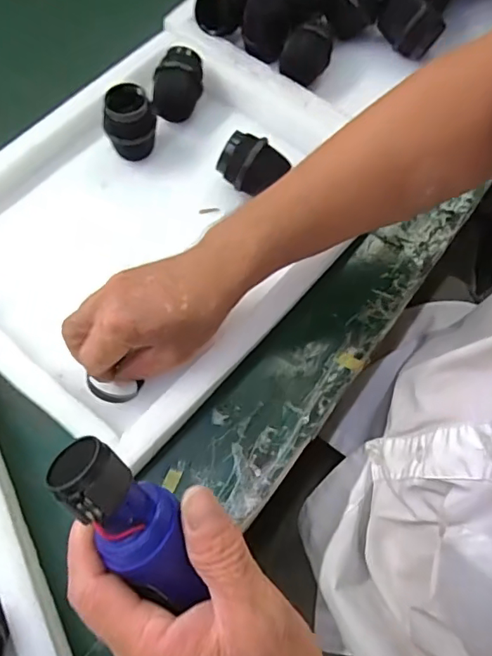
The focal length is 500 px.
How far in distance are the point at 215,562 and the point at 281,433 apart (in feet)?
0.657

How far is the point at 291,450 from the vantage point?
396 mm

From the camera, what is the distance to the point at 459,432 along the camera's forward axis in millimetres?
328

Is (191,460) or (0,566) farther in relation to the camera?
(191,460)

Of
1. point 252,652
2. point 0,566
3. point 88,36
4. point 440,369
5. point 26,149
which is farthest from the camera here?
point 88,36

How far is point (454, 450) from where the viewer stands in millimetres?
329

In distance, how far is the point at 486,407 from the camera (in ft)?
1.101

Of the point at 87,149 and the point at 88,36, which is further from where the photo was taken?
the point at 88,36

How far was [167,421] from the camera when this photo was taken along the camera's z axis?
36.0cm

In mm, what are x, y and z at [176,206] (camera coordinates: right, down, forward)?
(-66, -113, 471)

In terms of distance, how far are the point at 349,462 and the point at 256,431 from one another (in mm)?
103

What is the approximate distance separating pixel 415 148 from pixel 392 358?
0.242m

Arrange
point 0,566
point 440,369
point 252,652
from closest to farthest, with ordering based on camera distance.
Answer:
point 252,652 < point 0,566 < point 440,369

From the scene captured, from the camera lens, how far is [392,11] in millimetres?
537

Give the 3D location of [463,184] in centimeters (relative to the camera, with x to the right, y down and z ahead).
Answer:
(14.5, -9.7, 36.0)

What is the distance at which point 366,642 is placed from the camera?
410 mm

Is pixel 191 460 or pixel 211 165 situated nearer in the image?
pixel 191 460

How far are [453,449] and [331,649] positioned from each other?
263 mm

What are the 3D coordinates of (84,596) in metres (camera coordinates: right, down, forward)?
(-0.067, 0.111, 0.199)

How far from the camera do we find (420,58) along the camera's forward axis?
0.550m

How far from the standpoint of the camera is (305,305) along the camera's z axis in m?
0.449

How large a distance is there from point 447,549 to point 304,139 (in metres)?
0.373

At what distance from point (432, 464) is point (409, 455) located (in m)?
0.045
